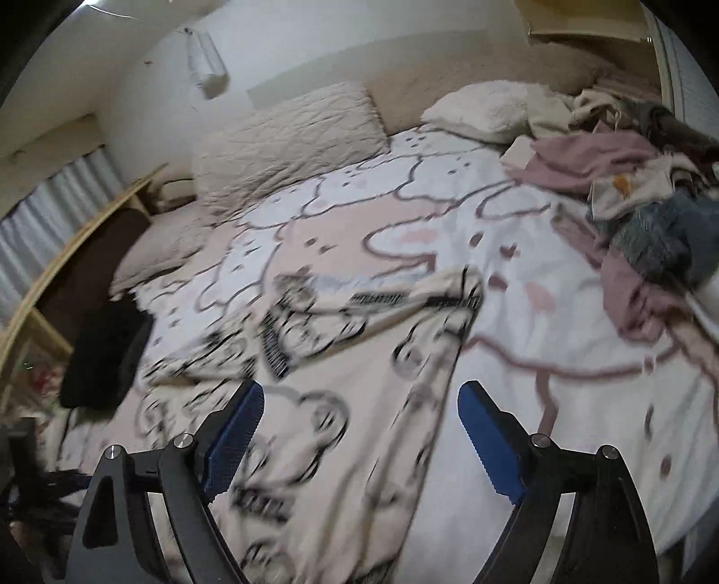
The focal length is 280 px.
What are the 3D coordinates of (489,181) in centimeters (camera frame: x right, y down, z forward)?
(23.1, -23.0, 42.9)

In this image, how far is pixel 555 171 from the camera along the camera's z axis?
0.32 m

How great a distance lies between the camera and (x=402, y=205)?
0.47 meters

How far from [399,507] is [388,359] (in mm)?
139

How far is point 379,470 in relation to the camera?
189 mm

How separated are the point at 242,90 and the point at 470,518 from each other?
146.8 cm

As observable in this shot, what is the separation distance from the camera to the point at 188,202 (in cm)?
91.3

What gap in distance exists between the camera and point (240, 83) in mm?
843

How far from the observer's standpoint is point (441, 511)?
0.15 meters

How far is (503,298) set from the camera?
0.26 m

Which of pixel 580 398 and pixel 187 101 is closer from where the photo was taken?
pixel 580 398

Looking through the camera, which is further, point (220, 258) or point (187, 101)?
point (187, 101)

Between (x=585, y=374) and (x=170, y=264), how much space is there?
93.5 cm

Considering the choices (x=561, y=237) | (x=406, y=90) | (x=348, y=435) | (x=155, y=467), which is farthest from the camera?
(x=406, y=90)

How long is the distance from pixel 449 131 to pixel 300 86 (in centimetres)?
72.1

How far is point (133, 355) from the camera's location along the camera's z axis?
1.399ft

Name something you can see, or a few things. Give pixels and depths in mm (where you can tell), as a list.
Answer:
- fluffy white pillow (485,108): 457 mm
- black garment (104,355)
- quilted beige pillow (288,139): 753 mm
- blanket (562,323): 211 mm

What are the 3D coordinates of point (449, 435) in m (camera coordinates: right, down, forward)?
(0.066, 0.097, 0.188)
